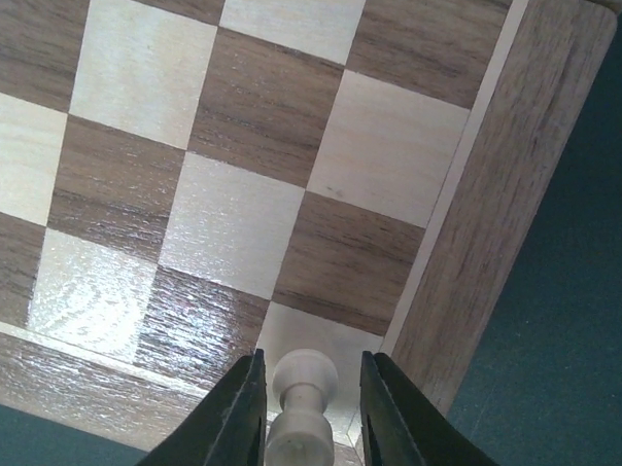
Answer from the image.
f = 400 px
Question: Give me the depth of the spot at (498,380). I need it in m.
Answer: Estimated at 0.130 meters.

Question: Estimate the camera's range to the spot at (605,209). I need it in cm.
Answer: 12.1 centimeters.

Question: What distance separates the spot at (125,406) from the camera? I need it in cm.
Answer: It's roughly 11.0 centimeters from the lens.

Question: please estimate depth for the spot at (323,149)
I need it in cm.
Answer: That's 9.6 centimeters.

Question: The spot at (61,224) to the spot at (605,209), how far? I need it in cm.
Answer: Estimated: 15.3 centimeters.

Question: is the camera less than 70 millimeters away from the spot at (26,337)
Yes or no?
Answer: no

